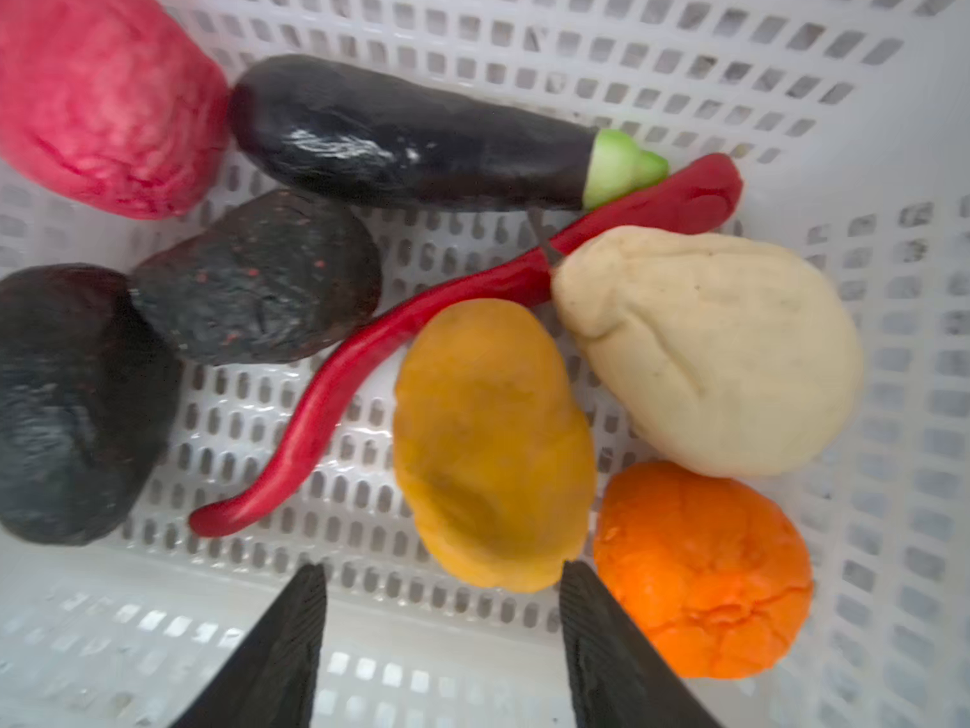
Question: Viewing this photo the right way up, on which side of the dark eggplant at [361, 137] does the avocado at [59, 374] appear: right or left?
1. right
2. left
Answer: 2

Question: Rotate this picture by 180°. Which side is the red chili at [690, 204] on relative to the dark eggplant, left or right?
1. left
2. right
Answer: 1

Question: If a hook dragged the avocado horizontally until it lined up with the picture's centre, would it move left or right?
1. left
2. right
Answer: 2

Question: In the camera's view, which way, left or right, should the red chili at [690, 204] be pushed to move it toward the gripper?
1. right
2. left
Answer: 2

